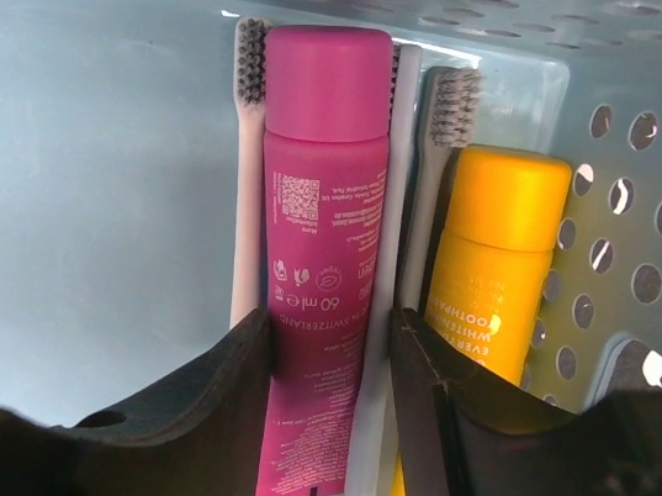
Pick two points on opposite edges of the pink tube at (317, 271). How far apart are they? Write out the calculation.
True size ≈ 2.5 cm
Edges: (270, 270), (372, 273)
Size in the image = √((372 − 270)² + (273 − 270)²) = 102 px
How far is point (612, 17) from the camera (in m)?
0.084
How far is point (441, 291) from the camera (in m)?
0.143
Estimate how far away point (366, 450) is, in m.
0.156
